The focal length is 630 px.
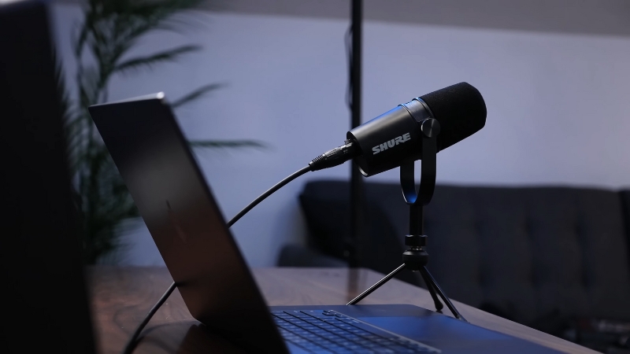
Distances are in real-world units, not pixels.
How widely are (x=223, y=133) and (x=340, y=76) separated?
502mm

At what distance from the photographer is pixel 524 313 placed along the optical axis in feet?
7.07

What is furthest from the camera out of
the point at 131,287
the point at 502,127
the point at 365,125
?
the point at 502,127

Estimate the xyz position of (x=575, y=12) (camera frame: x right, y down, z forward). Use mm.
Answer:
(1078, -680, 2609)

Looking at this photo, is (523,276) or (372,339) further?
(523,276)

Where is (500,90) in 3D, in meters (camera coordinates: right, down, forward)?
(0.75, -0.35, 2.54)

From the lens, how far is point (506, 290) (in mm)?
2170

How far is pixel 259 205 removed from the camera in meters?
2.35

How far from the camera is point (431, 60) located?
248 centimetres

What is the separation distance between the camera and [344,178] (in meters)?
2.39

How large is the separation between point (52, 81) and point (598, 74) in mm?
2746

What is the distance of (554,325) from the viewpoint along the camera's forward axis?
203 cm

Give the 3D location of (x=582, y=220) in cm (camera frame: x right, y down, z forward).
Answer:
(99, 16, 232)

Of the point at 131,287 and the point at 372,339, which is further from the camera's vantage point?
the point at 131,287

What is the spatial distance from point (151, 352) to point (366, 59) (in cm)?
196

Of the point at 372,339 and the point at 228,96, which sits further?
the point at 228,96

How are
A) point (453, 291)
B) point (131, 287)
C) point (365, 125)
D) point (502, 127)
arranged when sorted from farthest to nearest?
point (502, 127) → point (453, 291) → point (131, 287) → point (365, 125)

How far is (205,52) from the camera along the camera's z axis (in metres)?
2.27

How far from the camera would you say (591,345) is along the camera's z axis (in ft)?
5.86

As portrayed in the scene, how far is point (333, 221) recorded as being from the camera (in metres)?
2.16

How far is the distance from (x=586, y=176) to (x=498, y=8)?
80 cm

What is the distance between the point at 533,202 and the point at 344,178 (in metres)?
0.69

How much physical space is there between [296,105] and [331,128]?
16 centimetres
